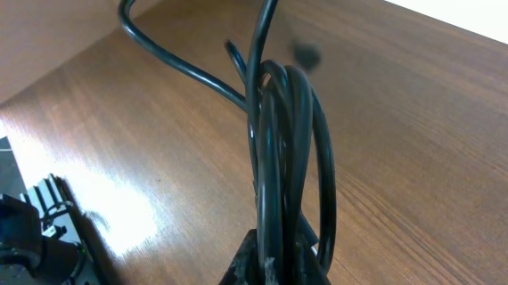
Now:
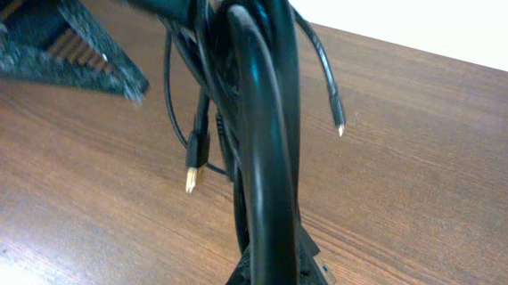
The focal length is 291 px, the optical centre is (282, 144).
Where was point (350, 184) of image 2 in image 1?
[488, 225]
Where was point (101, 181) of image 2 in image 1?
[237, 146]
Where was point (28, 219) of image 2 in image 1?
[179, 161]
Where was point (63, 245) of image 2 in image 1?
[198, 191]
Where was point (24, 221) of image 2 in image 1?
[176, 162]
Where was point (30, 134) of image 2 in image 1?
[193, 92]
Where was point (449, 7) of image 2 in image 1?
out of view
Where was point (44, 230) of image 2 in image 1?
[187, 174]
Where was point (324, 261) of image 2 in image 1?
out of view
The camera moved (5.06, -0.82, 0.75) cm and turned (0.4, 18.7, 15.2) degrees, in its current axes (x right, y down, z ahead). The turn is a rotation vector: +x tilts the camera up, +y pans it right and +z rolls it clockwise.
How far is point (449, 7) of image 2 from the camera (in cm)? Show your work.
Match in image 1: out of view, so can't triangulate
Depth by eye ≈ 48.1 cm
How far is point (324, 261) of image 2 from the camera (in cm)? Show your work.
Match in image 1: out of view, so can't triangulate
Depth by eye ≈ 37.7 cm
